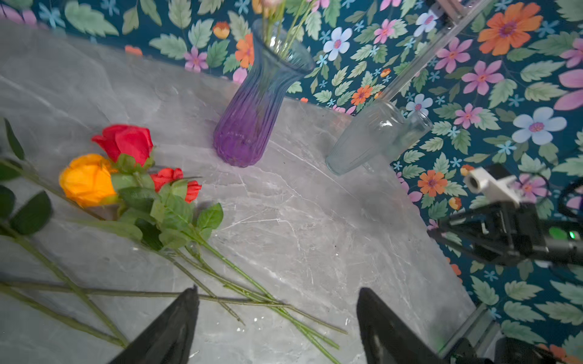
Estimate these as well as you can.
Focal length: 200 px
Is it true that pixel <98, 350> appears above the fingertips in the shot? no
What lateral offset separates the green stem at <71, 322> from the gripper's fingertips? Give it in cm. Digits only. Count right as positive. -21.3
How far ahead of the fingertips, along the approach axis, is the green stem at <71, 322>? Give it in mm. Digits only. 67
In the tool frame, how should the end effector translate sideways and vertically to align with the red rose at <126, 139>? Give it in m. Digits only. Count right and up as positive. (-0.184, 0.023)
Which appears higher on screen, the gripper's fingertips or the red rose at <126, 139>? the red rose at <126, 139>
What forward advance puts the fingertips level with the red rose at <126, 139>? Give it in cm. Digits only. 18.5
